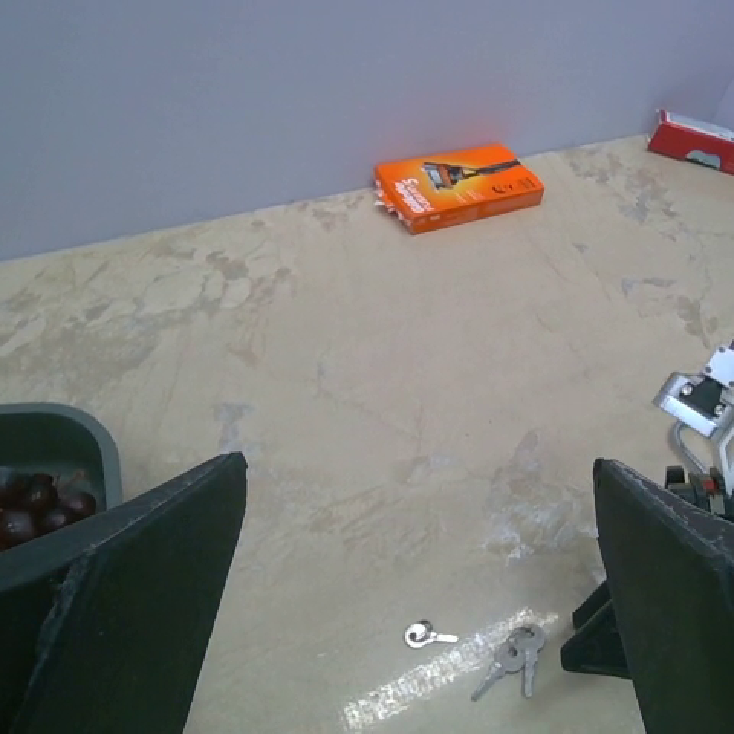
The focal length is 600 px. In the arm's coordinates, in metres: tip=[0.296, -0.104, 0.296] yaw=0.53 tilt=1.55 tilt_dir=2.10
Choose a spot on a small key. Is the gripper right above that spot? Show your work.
Small key: pixel (509, 661)
Where the gripper would land: (385, 712)
Gap right in the picture ≈ 0.080 m
Gap up in the picture ≈ 0.031 m
Picture right, in the arm's axes = (cos(yaw), sin(yaw)) = (cos(0.53), sin(0.53)) = (0.863, 0.506)
Picture up, in the arm's axes = (-sin(yaw), cos(yaw)) = (-0.506, 0.863)
Move = gap right × picture right + gap up × picture up = 0.080 × (0.863, 0.506) + 0.031 × (-0.506, 0.863) = (0.053, 0.067) m
Goal = tip + move = (0.296, -0.104) + (0.053, 0.067) = (0.349, -0.037) m
Length of the move = √(0.053² + 0.067²) = 0.085 m
Lined up (within 0.02 m)? 0.085 ≥ 0.02, so no
